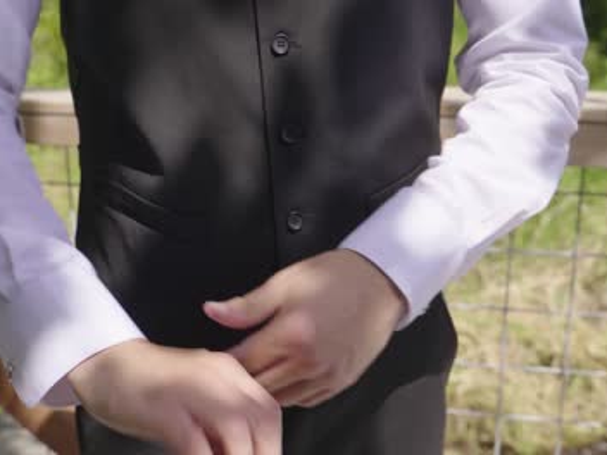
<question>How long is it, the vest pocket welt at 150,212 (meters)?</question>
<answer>Tip to tip, the vest pocket welt at 150,212 measures about 0.116 m.</answer>
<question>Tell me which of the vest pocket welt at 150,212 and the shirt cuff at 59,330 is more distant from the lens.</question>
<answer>Depth comparison of the vest pocket welt at 150,212 and the shirt cuff at 59,330: the farther is the vest pocket welt.</answer>
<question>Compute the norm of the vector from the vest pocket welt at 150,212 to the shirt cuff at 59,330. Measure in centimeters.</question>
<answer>The vest pocket welt at 150,212 and the shirt cuff at 59,330 are 21.9 cm apart.</answer>
